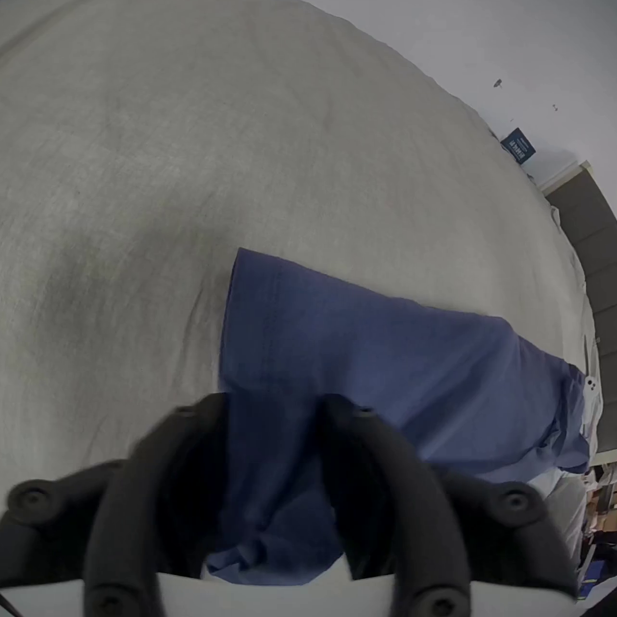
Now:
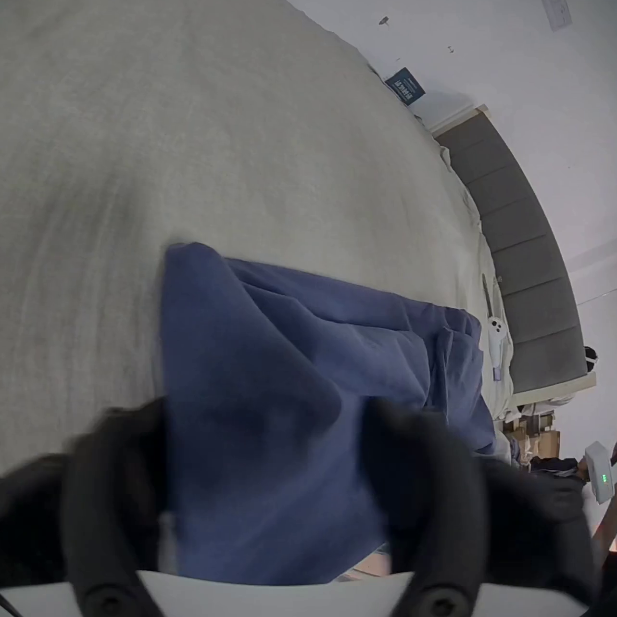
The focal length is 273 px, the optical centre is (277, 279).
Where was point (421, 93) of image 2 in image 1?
[532, 151]
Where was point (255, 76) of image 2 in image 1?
[453, 181]
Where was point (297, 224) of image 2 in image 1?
[492, 302]
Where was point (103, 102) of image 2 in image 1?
[406, 213]
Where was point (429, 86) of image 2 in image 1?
[538, 144]
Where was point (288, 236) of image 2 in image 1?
[489, 311]
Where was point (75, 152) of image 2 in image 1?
[408, 252]
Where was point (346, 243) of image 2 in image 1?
[510, 314]
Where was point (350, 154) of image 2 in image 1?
[505, 241]
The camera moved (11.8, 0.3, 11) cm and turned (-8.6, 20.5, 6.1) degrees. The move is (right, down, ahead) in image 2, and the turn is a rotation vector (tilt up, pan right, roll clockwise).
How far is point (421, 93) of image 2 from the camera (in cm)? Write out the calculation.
In image 1: (532, 151)
Lens distortion: too large to triangulate
Estimated depth ≈ 91.0 cm
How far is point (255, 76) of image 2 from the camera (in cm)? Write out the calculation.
In image 1: (453, 181)
Lens distortion: too large to triangulate
Estimated depth ≈ 21.1 cm
